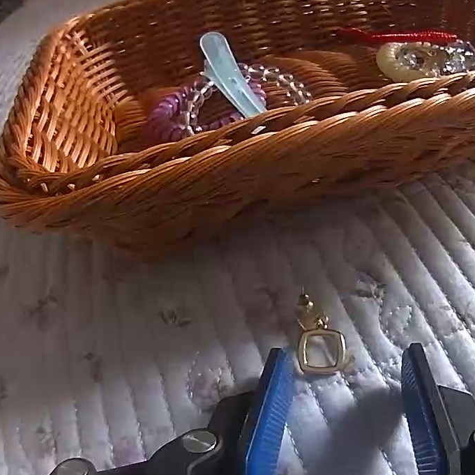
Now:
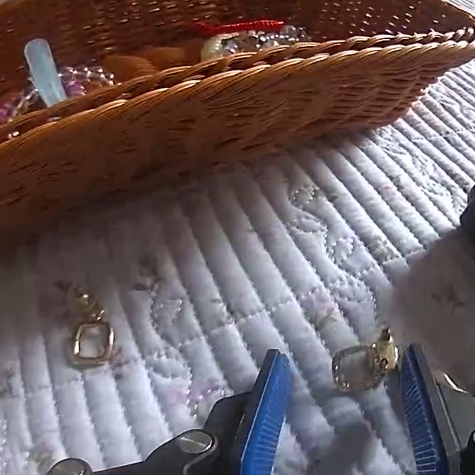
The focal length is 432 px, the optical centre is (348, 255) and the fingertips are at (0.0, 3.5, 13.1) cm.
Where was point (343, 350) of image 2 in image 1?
out of view
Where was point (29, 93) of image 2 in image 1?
[202, 88]
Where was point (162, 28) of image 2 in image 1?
[317, 32]
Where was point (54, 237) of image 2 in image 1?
[245, 238]
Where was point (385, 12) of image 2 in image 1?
out of view
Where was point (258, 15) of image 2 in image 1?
[408, 24]
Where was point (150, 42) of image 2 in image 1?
[305, 45]
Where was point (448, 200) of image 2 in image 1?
out of view
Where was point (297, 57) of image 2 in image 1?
out of view
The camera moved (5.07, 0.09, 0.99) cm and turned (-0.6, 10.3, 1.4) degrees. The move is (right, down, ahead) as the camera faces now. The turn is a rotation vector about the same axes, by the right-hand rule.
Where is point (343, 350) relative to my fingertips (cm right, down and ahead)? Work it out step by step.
In image 1: out of view, so can't triangulate
Depth by eye ≈ 13.4 cm
Right of the camera = (x - centre x) · depth / focal length = (343 - 348) · 13.4 / 432 = -0.2 cm
Down from the camera = (y - centre y) · depth / focal length = (350 - 255) · 13.4 / 432 = 2.9 cm
From the fingertips = (right, down, depth) - fingertips = (-0.2, 2.9, 13.4) - (0.0, 3.5, 13.1) = (-0.2, -0.6, 0.3) cm
Would the fingertips close on that exact spot? yes
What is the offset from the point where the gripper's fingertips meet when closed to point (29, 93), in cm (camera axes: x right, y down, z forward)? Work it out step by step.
In image 1: (202, 88)
Lens distortion: too large to triangulate
Depth by eye ≈ 15.0 cm
Right of the camera ≈ -14.9 cm
Down from the camera ≈ -7.6 cm
From the fingertips = (right, down, depth) - fingertips = (-14.9, -7.6, 15.0) - (0.0, 3.5, 13.1) = (-14.9, -11.1, 1.9) cm
Would the fingertips close on that exact spot? no
